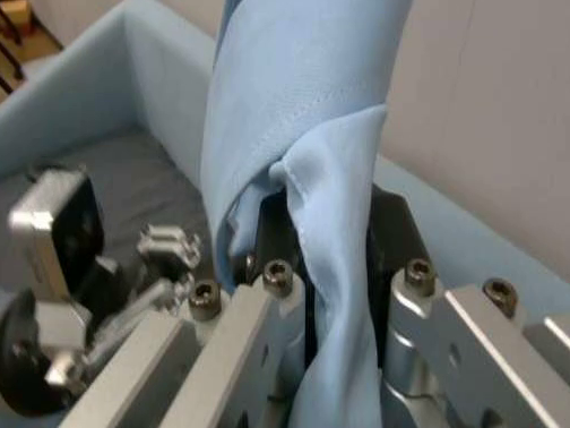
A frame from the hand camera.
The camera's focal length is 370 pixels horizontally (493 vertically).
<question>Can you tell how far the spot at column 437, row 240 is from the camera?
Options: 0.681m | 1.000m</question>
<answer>0.681m</answer>
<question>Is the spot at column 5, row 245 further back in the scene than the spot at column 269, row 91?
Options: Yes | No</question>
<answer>Yes</answer>
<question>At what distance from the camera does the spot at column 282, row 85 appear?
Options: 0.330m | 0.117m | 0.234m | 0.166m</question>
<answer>0.117m</answer>
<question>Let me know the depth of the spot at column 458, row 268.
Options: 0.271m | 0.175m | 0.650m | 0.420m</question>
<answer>0.650m</answer>
